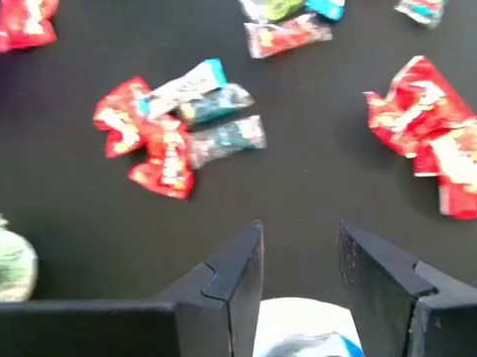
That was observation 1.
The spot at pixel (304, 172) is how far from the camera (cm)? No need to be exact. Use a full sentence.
The spot at pixel (304, 172) has a depth from the camera of 28 centimeters.
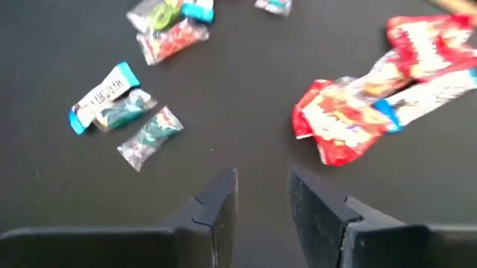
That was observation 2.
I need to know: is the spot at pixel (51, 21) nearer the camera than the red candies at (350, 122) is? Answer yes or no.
No.
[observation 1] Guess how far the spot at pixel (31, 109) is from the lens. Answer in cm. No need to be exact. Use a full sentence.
The depth of the spot at pixel (31, 109) is 41 centimeters.
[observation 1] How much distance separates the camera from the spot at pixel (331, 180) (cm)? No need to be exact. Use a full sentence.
The spot at pixel (331, 180) is at a depth of 27 centimeters.
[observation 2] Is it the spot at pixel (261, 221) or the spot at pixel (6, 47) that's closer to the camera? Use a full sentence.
Between the spot at pixel (261, 221) and the spot at pixel (6, 47), the lens is nearest to the spot at pixel (261, 221).
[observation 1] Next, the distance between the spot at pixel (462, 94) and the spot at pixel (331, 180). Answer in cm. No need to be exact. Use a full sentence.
The spot at pixel (331, 180) lies at a distance from the spot at pixel (462, 94) of about 13 centimeters.
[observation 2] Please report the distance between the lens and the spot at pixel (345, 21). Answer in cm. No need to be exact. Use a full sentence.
The estimated depth of the spot at pixel (345, 21) from the camera is 26 centimeters.
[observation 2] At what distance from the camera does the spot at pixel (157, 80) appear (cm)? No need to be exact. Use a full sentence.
The range from the camera to the spot at pixel (157, 80) is 28 centimeters.
